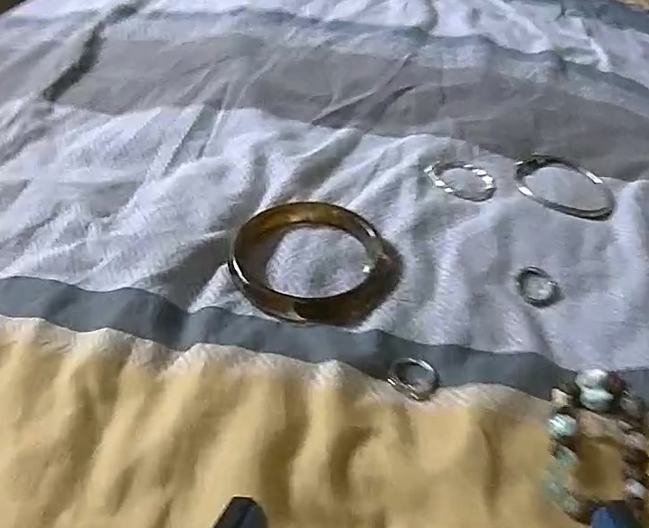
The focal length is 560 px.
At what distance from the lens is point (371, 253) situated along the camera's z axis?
0.274 m

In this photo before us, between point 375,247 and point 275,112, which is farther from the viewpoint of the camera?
point 275,112

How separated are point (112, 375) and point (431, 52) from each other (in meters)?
0.430

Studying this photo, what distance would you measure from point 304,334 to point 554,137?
27.4 cm

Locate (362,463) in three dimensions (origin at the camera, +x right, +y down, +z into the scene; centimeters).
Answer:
(1.2, 7.0, 18.8)

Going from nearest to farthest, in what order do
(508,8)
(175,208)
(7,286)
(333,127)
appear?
(7,286), (175,208), (333,127), (508,8)

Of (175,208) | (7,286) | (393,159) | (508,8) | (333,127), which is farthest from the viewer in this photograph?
(508,8)

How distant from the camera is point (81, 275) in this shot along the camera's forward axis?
25.7 centimetres

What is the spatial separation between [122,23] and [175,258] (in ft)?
1.424

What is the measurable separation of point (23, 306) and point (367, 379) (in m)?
0.169

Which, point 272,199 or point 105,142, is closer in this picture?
point 272,199

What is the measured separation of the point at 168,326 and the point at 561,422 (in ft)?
0.551

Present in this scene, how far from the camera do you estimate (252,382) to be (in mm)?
213

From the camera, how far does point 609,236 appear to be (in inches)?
11.90

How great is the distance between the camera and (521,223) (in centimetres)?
30.4

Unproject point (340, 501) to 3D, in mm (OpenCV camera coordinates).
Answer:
(4, 80, 177)

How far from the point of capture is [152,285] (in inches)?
9.94

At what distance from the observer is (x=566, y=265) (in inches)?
10.97

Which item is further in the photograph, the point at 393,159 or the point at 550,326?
the point at 393,159

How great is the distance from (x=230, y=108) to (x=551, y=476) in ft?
1.050

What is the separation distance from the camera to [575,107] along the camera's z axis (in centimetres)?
44.8

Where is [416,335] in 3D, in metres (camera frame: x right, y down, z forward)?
(0.040, 0.031, 0.237)

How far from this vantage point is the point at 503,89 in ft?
1.491
